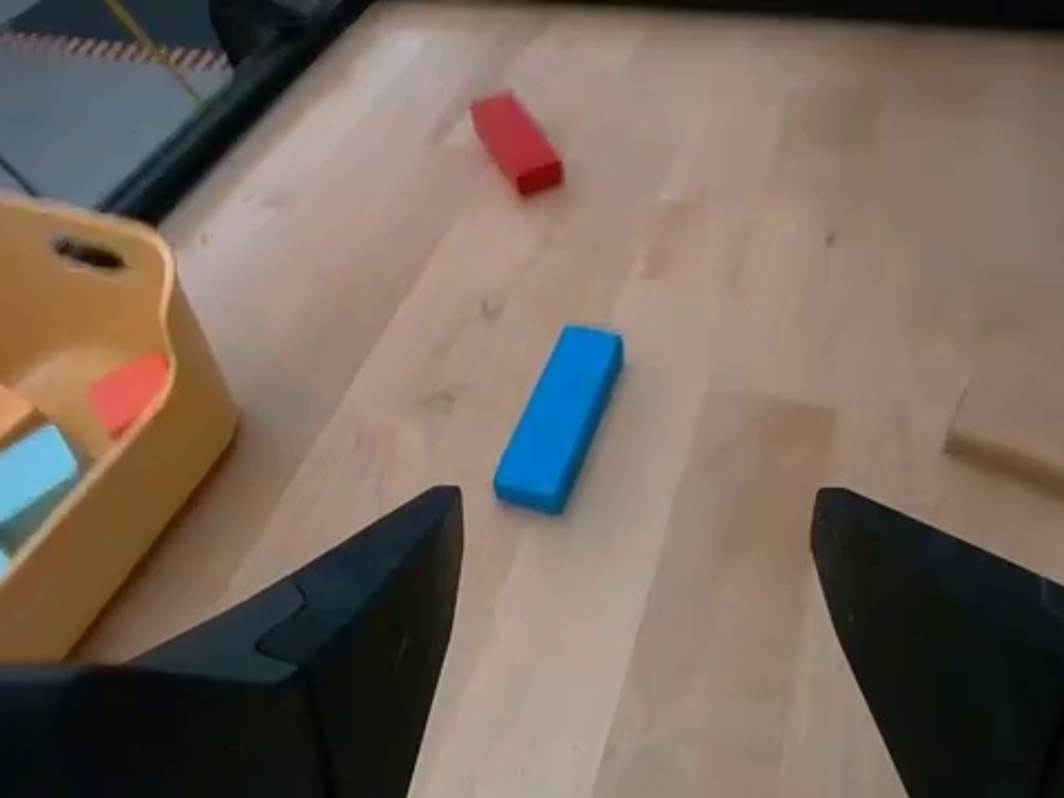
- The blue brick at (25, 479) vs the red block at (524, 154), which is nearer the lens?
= blue brick
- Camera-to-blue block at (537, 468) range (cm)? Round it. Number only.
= 25
